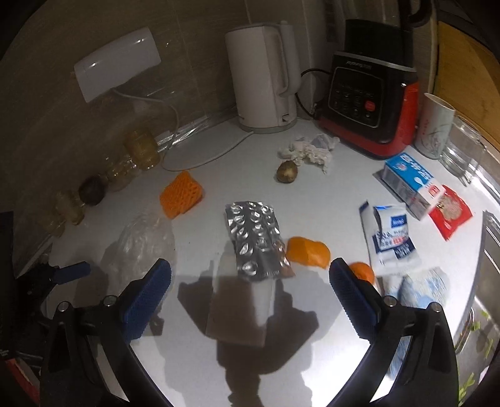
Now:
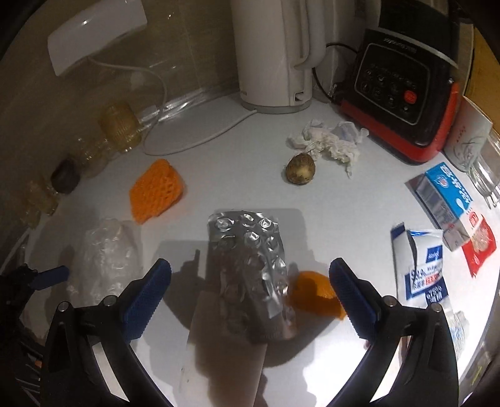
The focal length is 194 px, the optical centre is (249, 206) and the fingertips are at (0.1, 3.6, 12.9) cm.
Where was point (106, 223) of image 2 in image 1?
[145, 217]
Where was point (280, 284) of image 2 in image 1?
[276, 243]
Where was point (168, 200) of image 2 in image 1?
[193, 199]
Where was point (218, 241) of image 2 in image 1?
[232, 220]
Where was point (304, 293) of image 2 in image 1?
[295, 250]
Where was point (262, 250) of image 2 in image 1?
[263, 223]
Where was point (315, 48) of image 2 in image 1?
[292, 78]
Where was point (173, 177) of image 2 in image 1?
[196, 183]
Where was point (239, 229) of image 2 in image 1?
[246, 211]
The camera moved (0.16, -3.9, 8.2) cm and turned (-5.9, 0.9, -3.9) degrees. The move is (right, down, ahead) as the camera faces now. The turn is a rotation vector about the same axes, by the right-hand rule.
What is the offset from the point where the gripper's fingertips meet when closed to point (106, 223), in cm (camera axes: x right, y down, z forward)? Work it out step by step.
Match in image 1: (145, 217)
Lens distortion: too large to triangulate
Estimated depth ≈ 16.9 cm
Right of the camera ≈ -15.6 cm
Down from the camera ≈ 1.9 cm
From the fingertips = (right, down, depth) − fingertips = (-15.6, 1.9, 16.9) − (0.1, 3.6, 12.9) = (-15.7, -1.7, 4.0) cm
Between the fingers? no
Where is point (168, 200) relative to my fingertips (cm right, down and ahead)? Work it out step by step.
Match in image 1: (193, 199)
Lens distortion: small
Without the rotation = (193, 199) rotated by (5.9, -0.9, 3.9) degrees = (190, 175)
Shift in y = 175 − 200 = -25 px
Pixels from centre = 175 − 206 = -31 px
Depth = (focal length × move down − pixels from centre × move ahead) / shift = (194 × (-3.9) − (-31) × 8.2) / (-25) = (-756.6 − (-254.2)) / (-25) = -502.4 / (-25) = 20.1 cm
Right of the camera ≈ -9.0 cm
Down from the camera ≈ -0.7 cm
From the fingertips = (right, down, depth) − fingertips = (-9.0, -0.7, 20.1) − (0.1, 3.6, 12.9) = (-9.1, -4.3, 7.2) cm
Between the fingers? no
